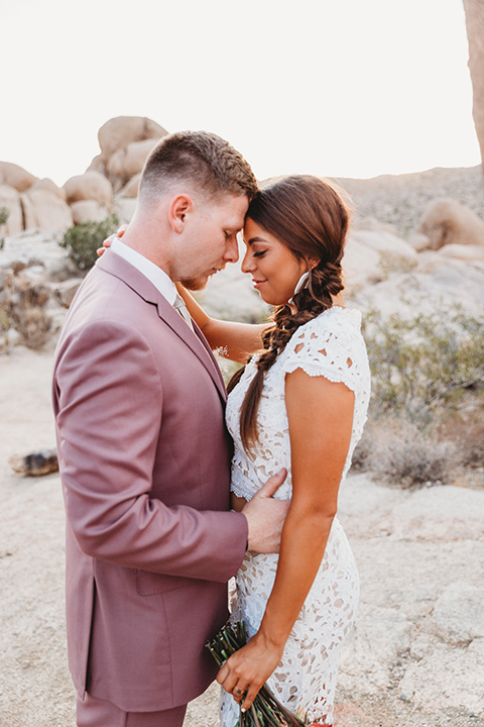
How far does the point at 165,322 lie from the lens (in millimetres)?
1507

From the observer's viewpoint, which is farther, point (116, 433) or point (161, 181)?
point (161, 181)

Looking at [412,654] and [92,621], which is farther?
[412,654]

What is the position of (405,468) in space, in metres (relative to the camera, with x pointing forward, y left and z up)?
(5.23, -1.51, -0.96)

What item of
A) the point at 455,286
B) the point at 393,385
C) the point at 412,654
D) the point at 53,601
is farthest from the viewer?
the point at 455,286

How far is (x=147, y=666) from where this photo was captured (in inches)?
58.3

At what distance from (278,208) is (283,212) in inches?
0.9

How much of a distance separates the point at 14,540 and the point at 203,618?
11.8ft

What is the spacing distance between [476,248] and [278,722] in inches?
871

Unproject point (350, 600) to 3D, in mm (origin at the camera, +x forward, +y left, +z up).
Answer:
(1782, -340, -741)

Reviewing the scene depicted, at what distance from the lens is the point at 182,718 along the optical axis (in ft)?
5.35

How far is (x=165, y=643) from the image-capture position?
150cm

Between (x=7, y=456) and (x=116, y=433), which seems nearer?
(x=116, y=433)

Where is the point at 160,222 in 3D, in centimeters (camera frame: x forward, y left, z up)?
(165, 24, 41)

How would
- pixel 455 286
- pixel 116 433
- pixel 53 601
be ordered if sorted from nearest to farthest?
pixel 116 433 → pixel 53 601 → pixel 455 286

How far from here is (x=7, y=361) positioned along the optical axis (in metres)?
10.4

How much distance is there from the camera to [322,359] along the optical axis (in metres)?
1.47

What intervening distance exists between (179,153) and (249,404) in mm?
760

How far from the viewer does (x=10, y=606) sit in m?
3.77

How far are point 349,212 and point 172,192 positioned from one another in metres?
0.54

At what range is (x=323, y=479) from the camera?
1.47 meters

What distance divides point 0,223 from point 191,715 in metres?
24.1

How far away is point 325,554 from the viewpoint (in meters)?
1.73
